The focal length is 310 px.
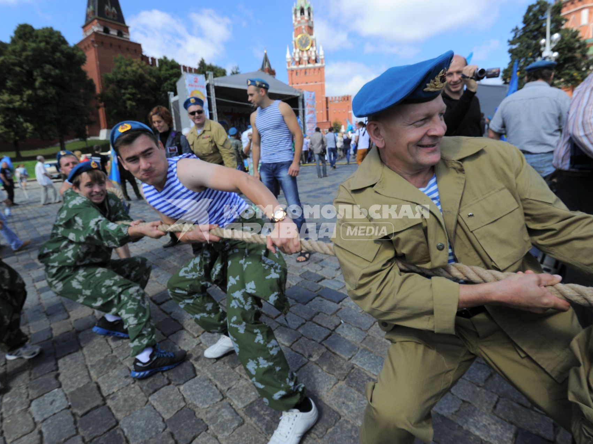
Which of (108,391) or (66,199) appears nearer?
(108,391)

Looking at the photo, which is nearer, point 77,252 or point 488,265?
point 488,265

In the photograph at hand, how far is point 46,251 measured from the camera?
9.44ft

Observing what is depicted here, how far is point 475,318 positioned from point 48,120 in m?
42.9

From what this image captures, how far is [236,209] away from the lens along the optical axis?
250 cm

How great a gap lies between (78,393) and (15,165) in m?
39.7

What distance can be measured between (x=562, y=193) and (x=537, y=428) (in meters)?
1.85

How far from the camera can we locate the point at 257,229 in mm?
2433

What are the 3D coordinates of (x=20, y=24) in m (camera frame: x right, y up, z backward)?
(-30.14, 21.53, -33.36)

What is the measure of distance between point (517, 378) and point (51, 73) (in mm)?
43283

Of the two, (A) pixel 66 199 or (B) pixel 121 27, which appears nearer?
(A) pixel 66 199

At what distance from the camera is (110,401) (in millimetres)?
2299

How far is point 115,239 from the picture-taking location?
103 inches

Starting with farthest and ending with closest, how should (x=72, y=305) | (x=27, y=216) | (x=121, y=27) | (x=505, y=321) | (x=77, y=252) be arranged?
(x=121, y=27) > (x=27, y=216) > (x=72, y=305) > (x=77, y=252) > (x=505, y=321)

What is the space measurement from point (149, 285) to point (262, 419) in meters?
2.83

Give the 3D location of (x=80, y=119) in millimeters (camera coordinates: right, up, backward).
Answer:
(-24676, 11730, -34933)

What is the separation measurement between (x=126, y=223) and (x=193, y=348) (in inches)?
51.1

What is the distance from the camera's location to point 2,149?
41.1 metres

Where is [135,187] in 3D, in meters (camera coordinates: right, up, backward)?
(-5.67, 1.23, -10.80)

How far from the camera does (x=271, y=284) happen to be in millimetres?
2027

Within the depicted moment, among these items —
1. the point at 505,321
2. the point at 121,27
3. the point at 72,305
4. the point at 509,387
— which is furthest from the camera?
the point at 121,27

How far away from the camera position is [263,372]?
1.88 meters

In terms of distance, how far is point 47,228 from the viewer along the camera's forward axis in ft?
26.9
